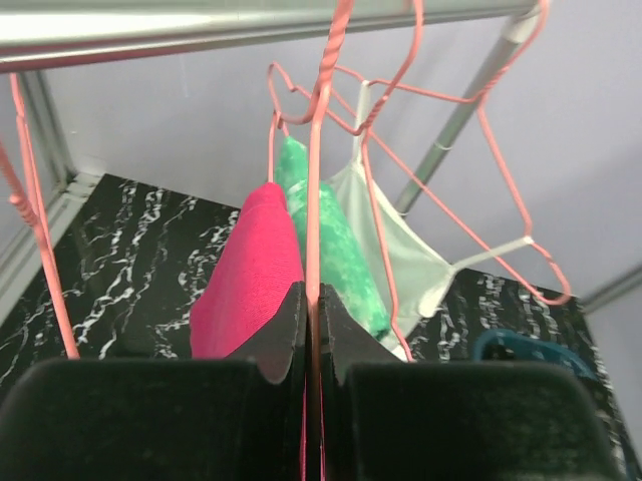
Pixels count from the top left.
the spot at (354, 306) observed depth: 0.35 meters
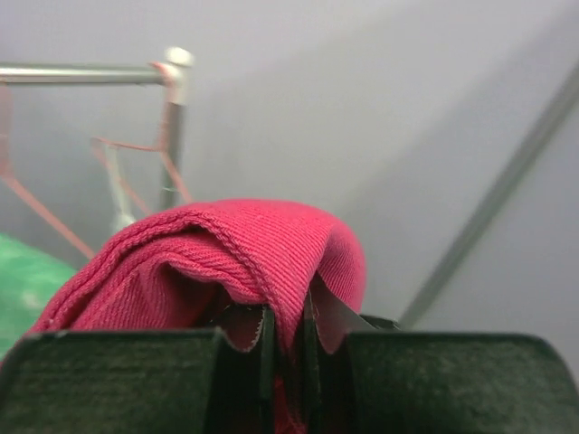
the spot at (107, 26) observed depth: 0.53 meters
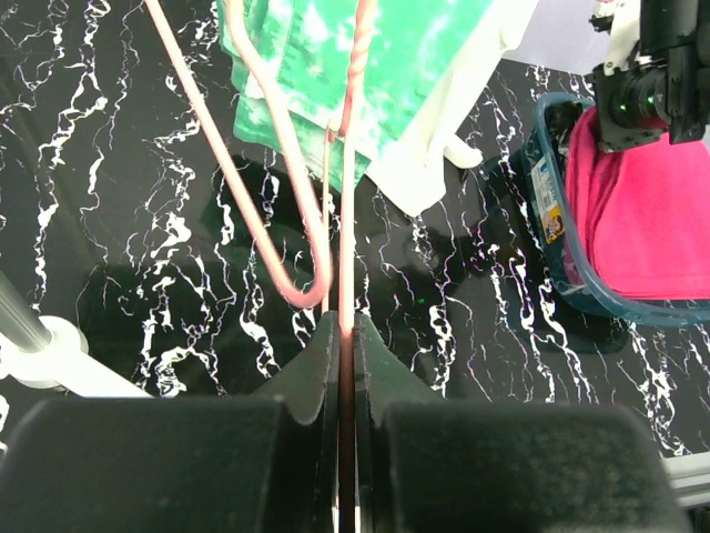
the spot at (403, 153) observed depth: 0.61 meters
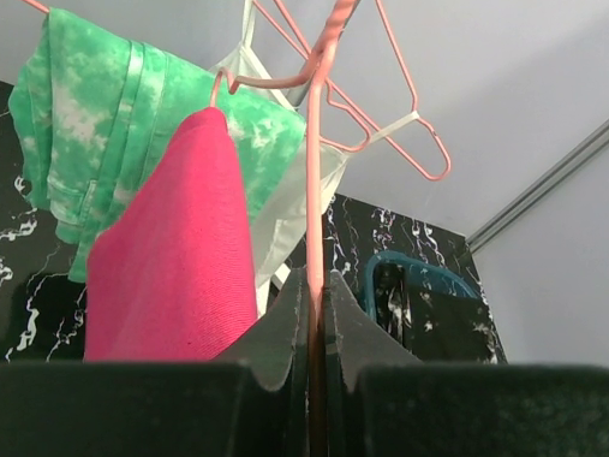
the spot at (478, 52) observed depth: 0.74 meters
